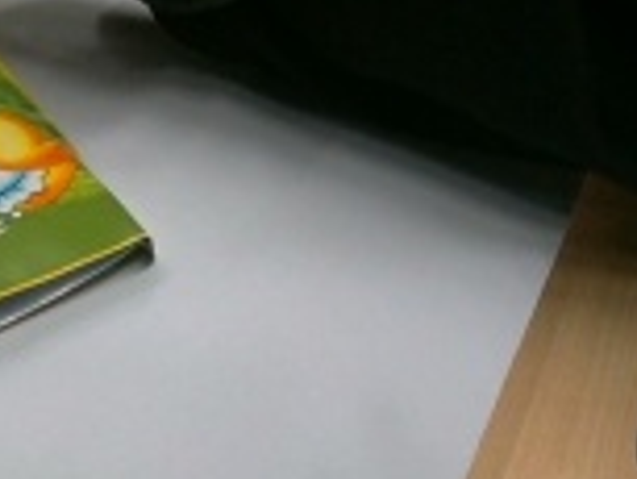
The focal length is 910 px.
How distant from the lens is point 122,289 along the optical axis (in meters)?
0.228

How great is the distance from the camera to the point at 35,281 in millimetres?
203

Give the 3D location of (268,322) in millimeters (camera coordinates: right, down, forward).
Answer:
(-14, 21, 232)

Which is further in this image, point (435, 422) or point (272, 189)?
point (272, 189)

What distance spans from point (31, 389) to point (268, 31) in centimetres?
13.1

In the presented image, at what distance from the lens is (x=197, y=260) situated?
0.799 feet

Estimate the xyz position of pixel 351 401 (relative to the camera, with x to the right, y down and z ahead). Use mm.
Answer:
(7, 39, 219)

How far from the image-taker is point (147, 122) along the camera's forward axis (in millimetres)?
287

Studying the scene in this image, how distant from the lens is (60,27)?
32.2 cm

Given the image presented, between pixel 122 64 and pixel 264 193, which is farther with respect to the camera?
pixel 122 64

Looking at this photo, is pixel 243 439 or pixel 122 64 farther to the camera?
pixel 122 64

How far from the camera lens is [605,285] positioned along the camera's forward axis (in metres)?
0.304

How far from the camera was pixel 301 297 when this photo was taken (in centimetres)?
24.2

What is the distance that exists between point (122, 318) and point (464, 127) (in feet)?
0.424

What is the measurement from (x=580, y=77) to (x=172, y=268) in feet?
0.371

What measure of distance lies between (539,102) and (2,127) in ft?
0.470

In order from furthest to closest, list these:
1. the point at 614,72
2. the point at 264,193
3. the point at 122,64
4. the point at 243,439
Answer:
the point at 122,64
the point at 264,193
the point at 614,72
the point at 243,439

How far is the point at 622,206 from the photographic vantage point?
1.116ft

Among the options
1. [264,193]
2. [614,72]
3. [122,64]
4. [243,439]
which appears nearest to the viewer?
[243,439]

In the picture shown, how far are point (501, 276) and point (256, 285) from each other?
0.072 m

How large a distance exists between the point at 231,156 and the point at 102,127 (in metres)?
0.042

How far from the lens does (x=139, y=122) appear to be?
0.286 m

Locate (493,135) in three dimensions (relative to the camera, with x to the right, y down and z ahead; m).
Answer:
(0.050, -0.031, 0.288)
